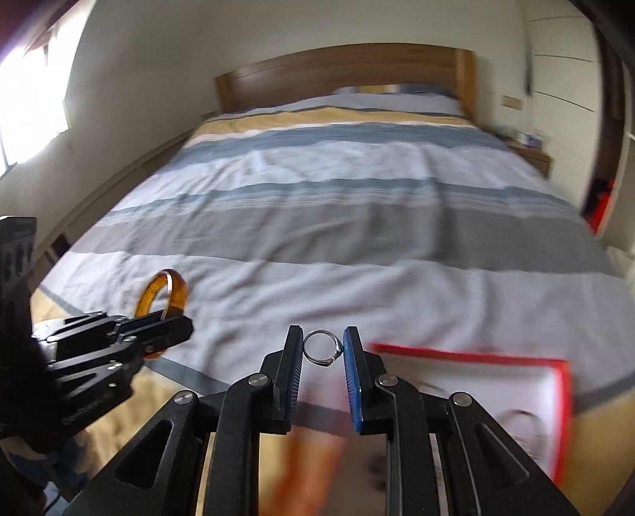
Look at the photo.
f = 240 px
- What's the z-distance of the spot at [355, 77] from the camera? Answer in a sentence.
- Measured from the camera, the spot at [355, 77] is 1.210 m away.
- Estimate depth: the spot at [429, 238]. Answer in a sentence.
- The picture puts the spot at [429, 238] at a depth of 0.318 m.
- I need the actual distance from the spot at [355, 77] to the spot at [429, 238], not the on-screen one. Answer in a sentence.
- The segment joining the spot at [355, 77] and the spot at [429, 238] has a length of 1.497 m.
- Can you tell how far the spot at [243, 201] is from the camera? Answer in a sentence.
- The spot at [243, 201] is at a depth of 0.507 m.
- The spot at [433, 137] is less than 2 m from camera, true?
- yes
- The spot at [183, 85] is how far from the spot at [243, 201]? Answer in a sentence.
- The distance of the spot at [243, 201] from the spot at [183, 85] is about 1.947 m.
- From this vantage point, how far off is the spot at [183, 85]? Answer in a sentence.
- The depth of the spot at [183, 85] is 1.372 m.
